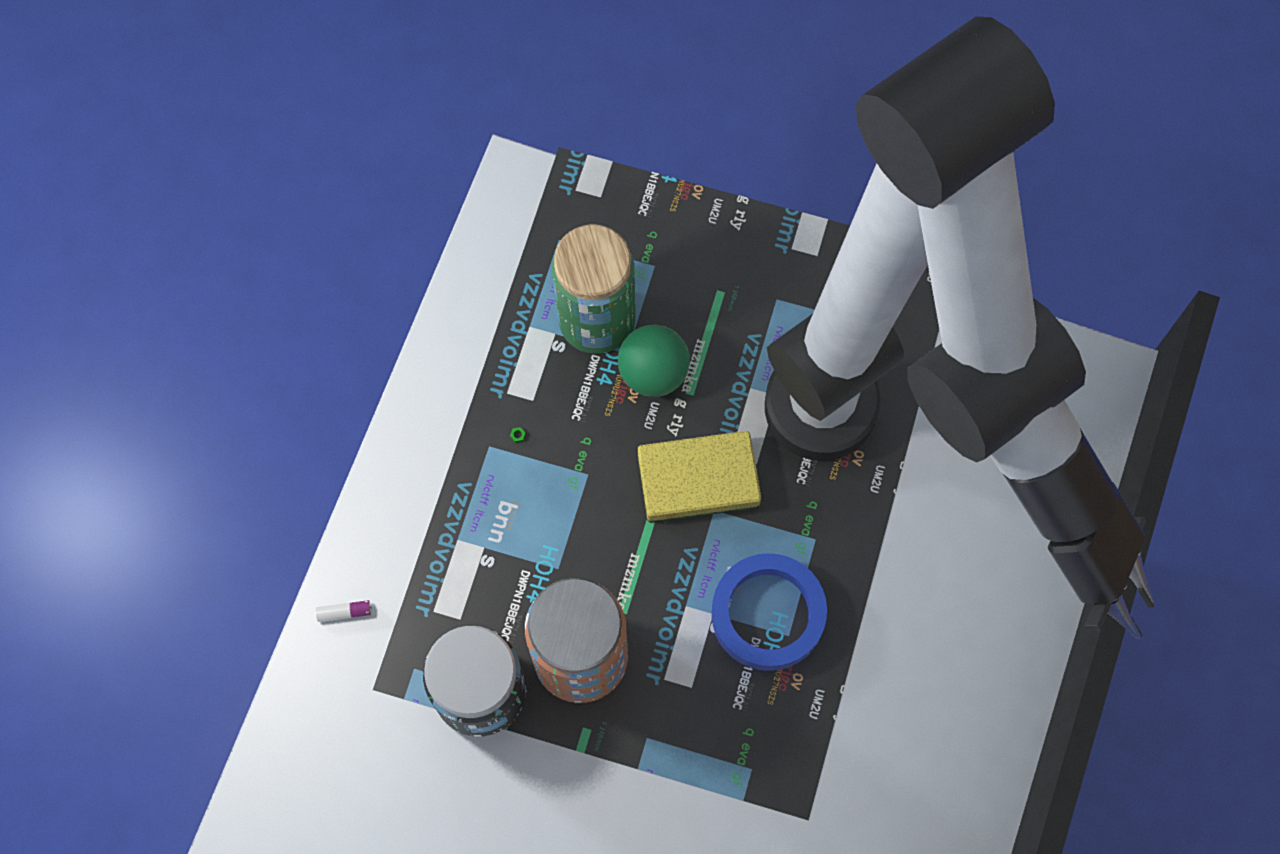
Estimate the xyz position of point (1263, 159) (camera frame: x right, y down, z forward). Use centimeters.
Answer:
(90.5, -38.8, 271.9)

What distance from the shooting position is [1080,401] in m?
1.814

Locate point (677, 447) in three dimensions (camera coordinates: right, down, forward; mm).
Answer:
(35, 19, 1773)

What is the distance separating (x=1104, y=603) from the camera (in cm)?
136.7

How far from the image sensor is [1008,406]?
1259mm

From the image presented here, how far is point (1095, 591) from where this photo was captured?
135.8 cm

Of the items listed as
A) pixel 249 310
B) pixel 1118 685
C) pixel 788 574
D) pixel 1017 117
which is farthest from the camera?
pixel 249 310

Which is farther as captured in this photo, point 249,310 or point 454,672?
point 249,310

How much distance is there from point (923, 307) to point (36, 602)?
1.336 metres

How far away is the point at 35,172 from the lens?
272.2 cm

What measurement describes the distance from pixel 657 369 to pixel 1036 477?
0.527 meters

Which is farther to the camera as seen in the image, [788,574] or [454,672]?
[788,574]

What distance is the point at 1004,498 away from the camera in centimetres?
178.4

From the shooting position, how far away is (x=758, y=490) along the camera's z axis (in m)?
1.760

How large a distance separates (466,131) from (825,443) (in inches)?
45.45

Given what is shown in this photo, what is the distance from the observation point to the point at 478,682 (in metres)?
1.627

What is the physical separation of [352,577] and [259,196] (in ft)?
3.589
